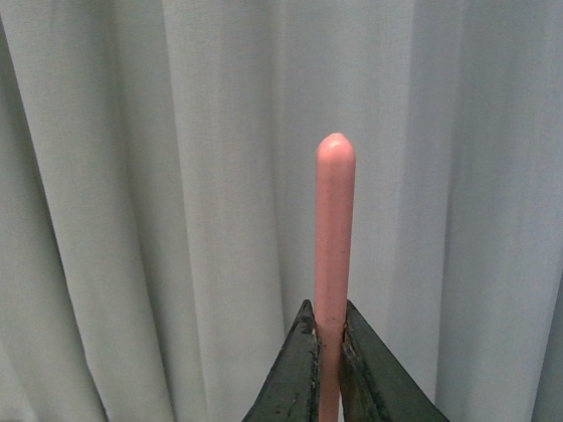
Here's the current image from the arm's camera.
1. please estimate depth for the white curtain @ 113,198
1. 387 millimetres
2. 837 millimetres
1
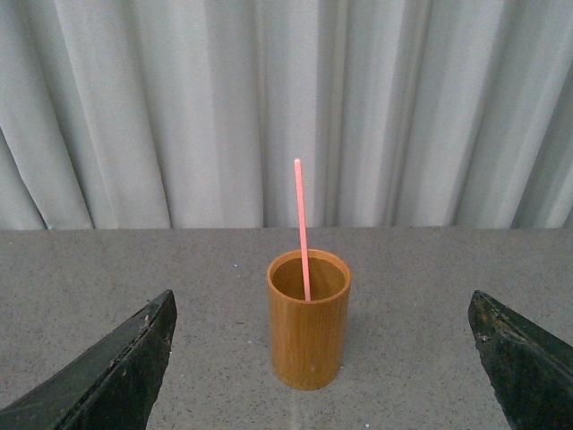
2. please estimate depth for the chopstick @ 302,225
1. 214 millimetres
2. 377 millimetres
2
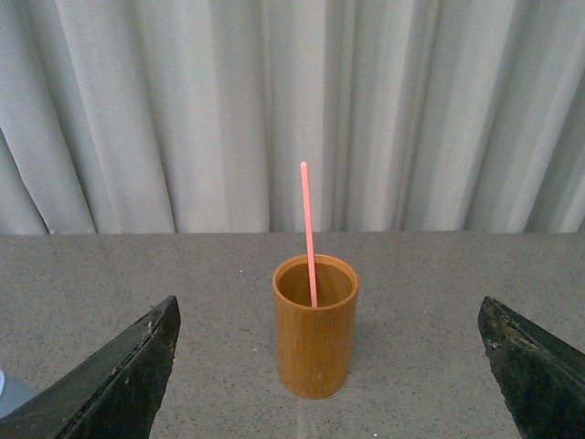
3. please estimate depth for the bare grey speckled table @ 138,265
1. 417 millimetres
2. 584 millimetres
2
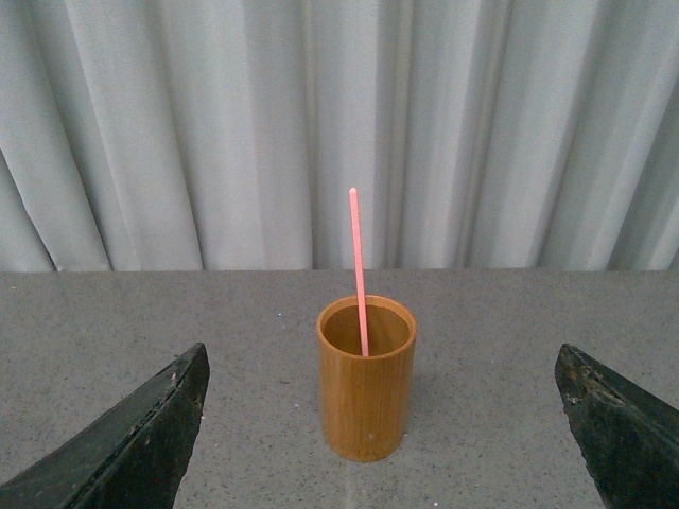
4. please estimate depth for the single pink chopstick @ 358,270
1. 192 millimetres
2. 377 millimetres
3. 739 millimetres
2
